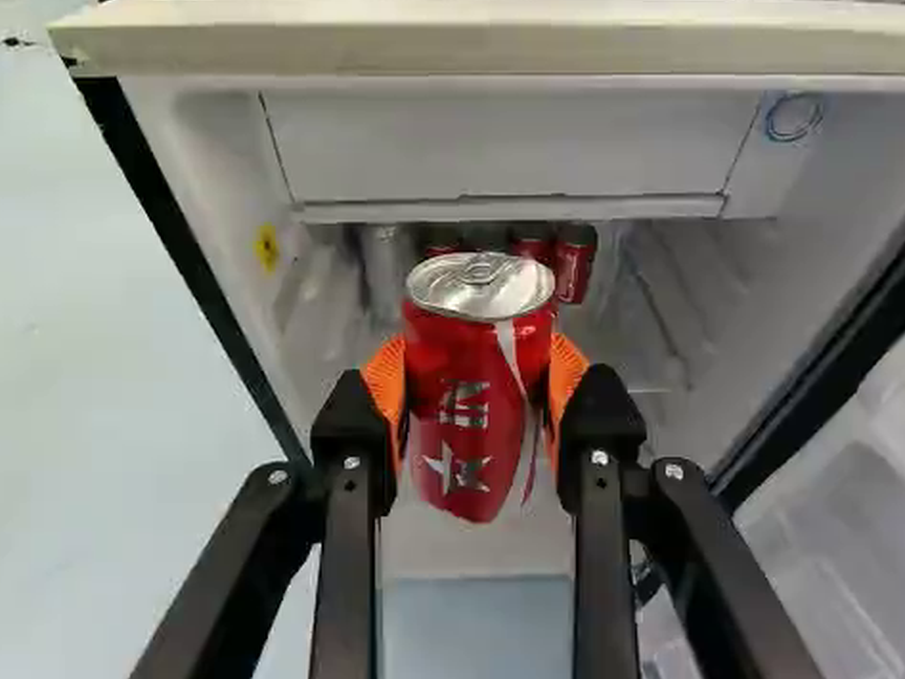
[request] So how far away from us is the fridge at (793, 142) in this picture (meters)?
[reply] about 0.320 meters
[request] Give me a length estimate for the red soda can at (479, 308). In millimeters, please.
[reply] about 107 millimeters
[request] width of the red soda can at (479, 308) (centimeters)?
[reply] about 4.6 centimeters
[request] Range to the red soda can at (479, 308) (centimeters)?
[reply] about 15.5 centimeters
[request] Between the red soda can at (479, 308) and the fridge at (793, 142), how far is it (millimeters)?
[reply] about 296 millimeters
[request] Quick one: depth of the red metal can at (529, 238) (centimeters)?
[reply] about 54.4 centimeters
